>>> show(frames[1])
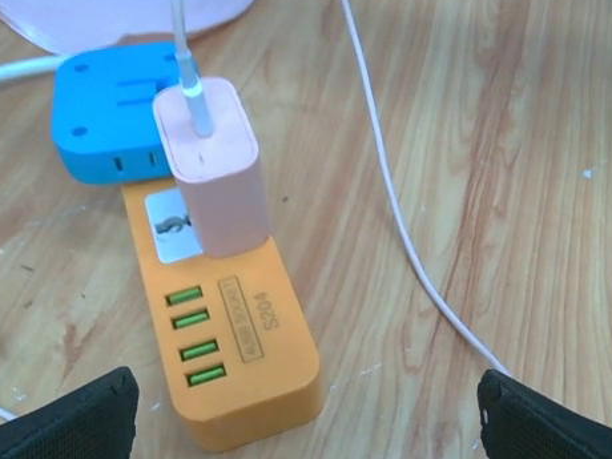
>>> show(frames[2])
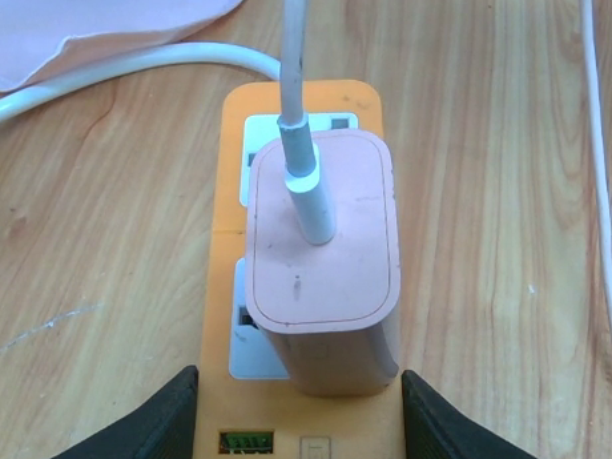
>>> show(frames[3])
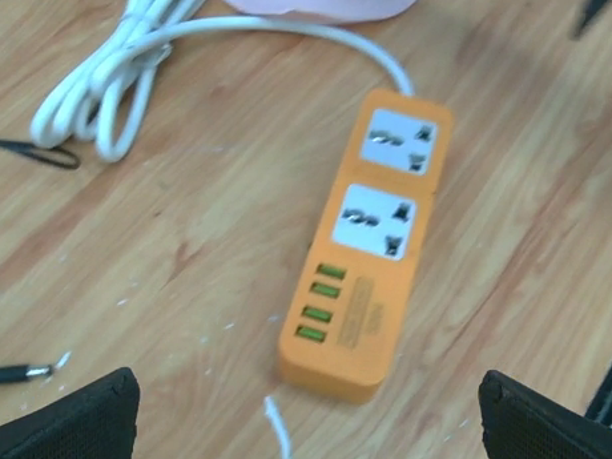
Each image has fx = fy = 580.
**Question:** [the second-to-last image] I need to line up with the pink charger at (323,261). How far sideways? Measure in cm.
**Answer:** That's 0.4 centimeters to the right.

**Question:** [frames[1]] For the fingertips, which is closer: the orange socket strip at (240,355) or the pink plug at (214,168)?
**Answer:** It would be the orange socket strip.

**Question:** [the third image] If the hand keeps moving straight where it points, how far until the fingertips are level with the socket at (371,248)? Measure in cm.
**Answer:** The socket at (371,248): 10.9 centimeters.

